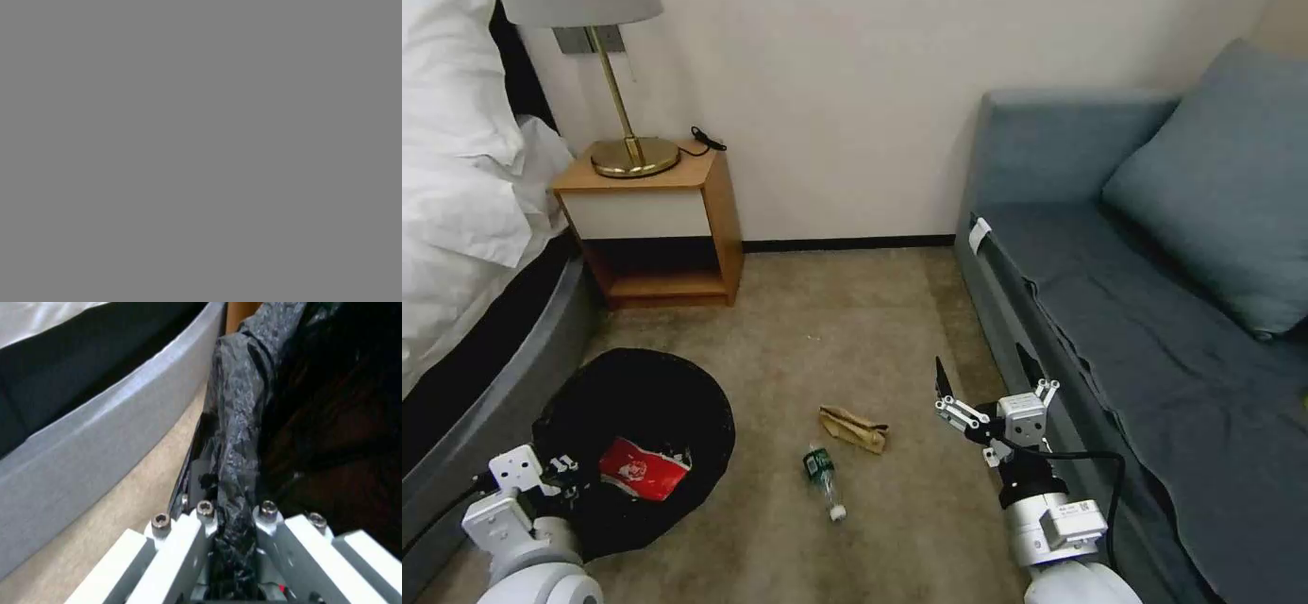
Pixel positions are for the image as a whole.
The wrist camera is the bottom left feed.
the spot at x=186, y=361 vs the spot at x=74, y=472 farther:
The spot at x=186, y=361.
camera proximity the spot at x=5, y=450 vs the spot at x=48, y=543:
The spot at x=5, y=450.
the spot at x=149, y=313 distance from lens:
535 millimeters.
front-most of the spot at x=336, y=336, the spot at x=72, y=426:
The spot at x=336, y=336.
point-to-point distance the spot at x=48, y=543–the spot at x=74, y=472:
141 millimeters.
